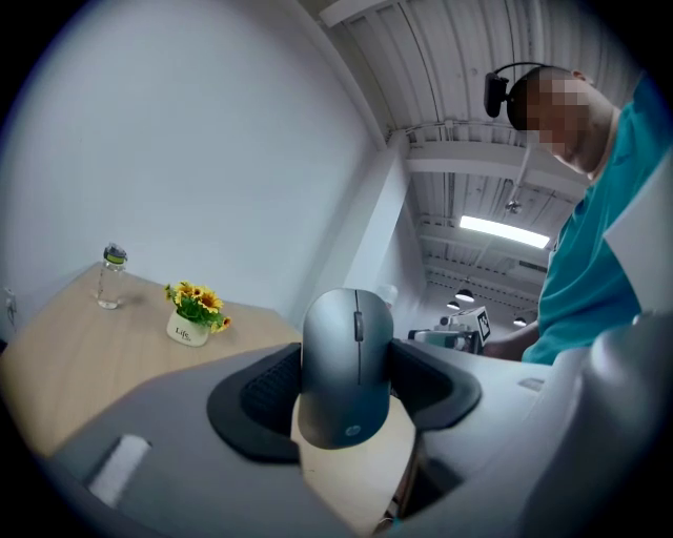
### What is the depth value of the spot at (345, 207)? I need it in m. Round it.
1.33 metres

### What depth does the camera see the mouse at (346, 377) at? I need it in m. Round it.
0.07 metres

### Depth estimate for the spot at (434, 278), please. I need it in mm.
4573 millimetres

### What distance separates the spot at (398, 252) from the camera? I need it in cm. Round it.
264 centimetres

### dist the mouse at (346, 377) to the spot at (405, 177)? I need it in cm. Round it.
202 centimetres

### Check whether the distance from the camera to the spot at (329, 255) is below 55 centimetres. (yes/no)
No

